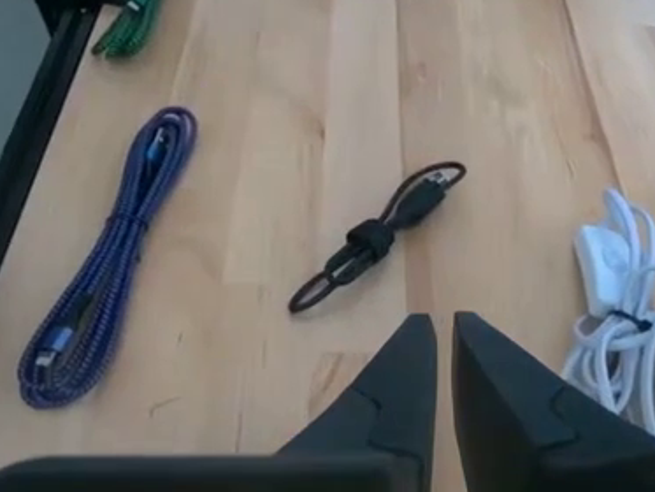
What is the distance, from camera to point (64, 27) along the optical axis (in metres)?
0.377

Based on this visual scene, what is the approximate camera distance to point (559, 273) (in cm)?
30.2

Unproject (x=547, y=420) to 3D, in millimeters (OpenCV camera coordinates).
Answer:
(25, 20, 63)

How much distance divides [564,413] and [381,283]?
9.02 inches

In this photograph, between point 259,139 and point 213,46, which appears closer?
point 259,139

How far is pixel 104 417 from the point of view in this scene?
25.4 cm

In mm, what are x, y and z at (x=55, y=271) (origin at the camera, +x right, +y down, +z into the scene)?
(-129, 12, 289)

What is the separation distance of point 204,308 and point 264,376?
0.045 m

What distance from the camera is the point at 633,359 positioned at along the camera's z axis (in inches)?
9.38

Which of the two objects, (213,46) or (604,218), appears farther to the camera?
(213,46)

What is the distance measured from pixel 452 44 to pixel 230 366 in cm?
26.9

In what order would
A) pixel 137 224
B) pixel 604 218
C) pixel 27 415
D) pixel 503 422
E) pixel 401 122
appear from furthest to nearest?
1. pixel 401 122
2. pixel 604 218
3. pixel 137 224
4. pixel 27 415
5. pixel 503 422

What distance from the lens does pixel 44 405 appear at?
25.1 centimetres

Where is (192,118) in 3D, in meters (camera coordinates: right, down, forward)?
(-0.075, -0.072, 0.331)

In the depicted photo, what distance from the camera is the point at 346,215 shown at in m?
0.314

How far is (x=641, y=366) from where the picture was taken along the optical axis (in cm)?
23.3

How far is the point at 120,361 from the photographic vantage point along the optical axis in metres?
0.267

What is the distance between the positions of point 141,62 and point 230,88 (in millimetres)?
58

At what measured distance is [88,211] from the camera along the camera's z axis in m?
0.307

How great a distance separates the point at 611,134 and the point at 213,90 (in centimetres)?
25.9

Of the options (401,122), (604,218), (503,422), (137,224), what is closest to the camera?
(503,422)

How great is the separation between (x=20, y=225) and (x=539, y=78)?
329mm
